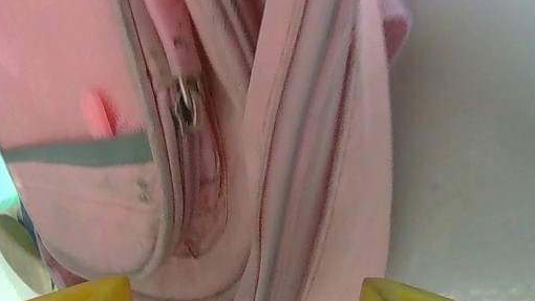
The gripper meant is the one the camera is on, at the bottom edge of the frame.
Calculate the gripper-frame translation, excluding approach, that aligns the gripper with the pink backpack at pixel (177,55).
A: left 19 mm, up 44 mm B: left 19 mm, down 44 mm
A

Determine the axial distance between the fingertips and the pink backpack.
A: 80 mm B: 45 mm C: 141 mm D: 251 mm
B

